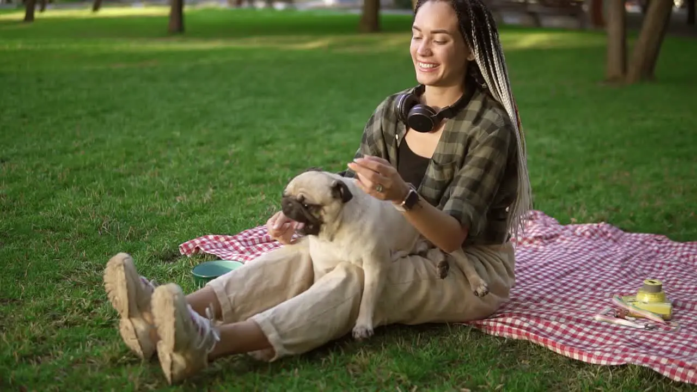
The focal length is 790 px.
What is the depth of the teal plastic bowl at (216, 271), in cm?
429.3
